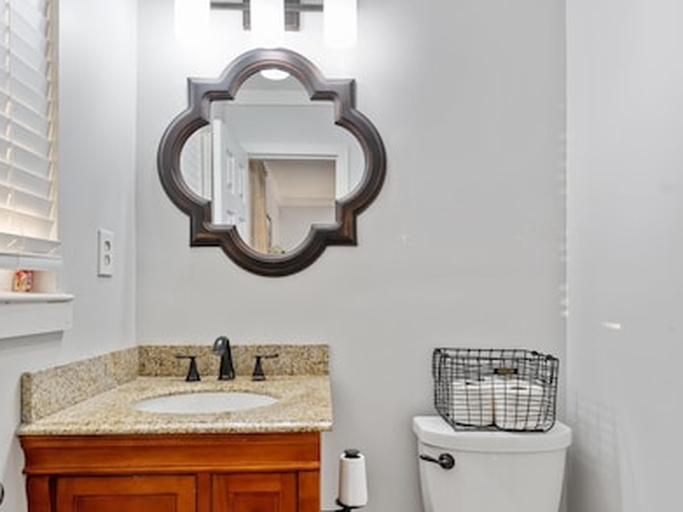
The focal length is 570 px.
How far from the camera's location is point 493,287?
1837 millimetres

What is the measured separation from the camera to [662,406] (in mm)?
1286

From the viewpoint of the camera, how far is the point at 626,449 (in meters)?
1.44

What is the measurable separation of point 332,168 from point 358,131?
142 millimetres

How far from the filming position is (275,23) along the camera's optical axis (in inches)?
71.3

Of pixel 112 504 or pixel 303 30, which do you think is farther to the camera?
pixel 303 30

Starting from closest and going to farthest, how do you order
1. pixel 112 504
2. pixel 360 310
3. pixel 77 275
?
pixel 112 504 → pixel 77 275 → pixel 360 310

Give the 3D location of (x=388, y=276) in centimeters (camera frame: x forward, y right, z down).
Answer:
(183, 15, 7)

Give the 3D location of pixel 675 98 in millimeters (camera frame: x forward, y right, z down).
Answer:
(1293, 742, -346)

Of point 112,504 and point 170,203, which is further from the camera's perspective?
point 170,203

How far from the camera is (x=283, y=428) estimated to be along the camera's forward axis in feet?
3.74

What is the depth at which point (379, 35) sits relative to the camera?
6.17ft

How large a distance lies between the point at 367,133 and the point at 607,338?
94cm

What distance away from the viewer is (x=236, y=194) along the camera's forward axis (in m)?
1.86

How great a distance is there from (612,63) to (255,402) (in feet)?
4.42

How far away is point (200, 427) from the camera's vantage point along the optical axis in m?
1.12

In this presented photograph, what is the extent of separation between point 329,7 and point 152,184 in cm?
77

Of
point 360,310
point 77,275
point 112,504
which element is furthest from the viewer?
point 360,310

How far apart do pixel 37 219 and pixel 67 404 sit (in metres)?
0.43

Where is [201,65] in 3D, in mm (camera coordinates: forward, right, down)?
(1870, -448, -604)

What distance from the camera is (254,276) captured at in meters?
1.83

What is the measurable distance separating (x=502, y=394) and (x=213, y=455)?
0.85 m

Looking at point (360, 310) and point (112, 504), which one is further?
point (360, 310)
